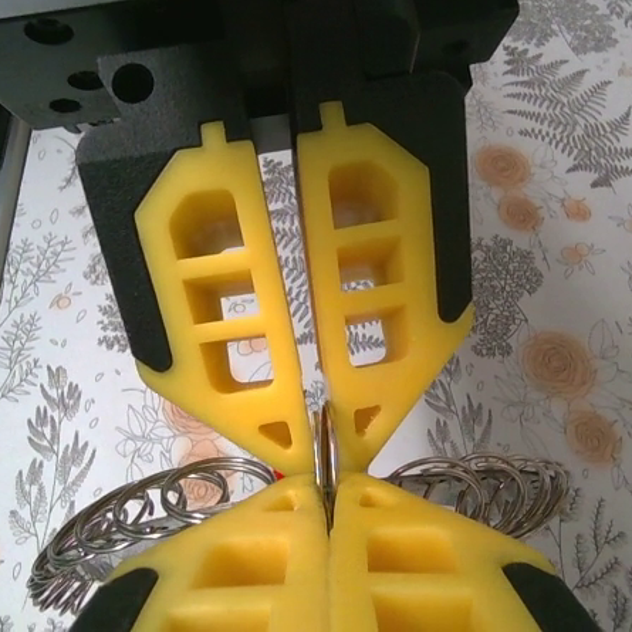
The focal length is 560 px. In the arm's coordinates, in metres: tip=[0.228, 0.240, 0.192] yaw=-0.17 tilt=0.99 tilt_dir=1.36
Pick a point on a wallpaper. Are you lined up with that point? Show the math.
Wallpaper: at (615, 358)
Spot straight below the gripper: (296, 581)
Error right in the picture ≈ 0.178 m
Error up in the picture ≈ 0.110 m
Picture right, in the arm's axes = (cos(yaw), sin(yaw)) = (cos(-0.17), sin(-0.17)) = (0.986, -0.169)
Picture up, in the arm's axes = (-sin(yaw), cos(yaw)) = (0.169, 0.986)
Move = error right × picture right + error up × picture up = 0.178 × (0.986, -0.169) + 0.110 × (0.169, 0.986) = (0.194, 0.078) m
Target = tip + move = (0.228, 0.240) + (0.194, 0.078) = (0.422, 0.318) m
Distance to move = √(0.194² + 0.078²) = 0.209 m
Lined up (within 0.02 m)? 0.209 ≥ 0.02, so no
